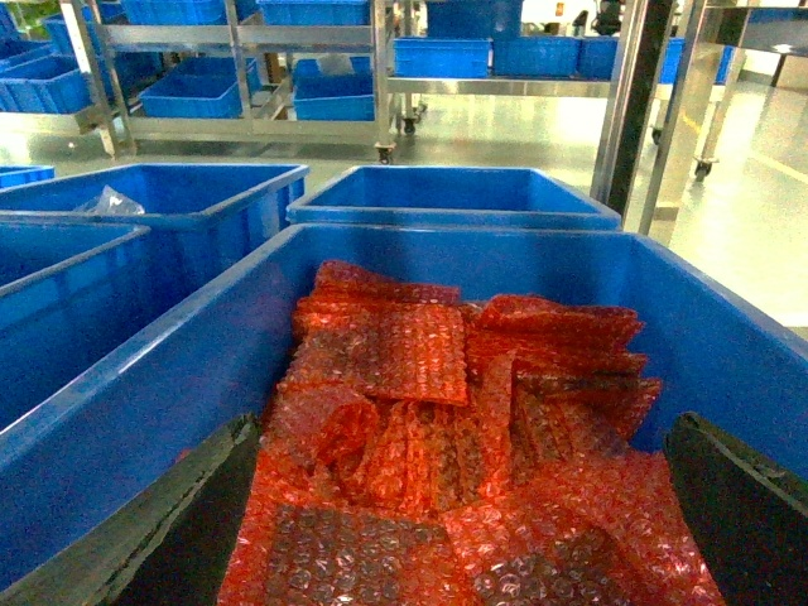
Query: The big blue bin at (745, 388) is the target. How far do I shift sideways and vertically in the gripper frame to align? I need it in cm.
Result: right 18.2 cm, down 11.4 cm
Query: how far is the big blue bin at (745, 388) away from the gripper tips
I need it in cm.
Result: approx. 26.7 cm
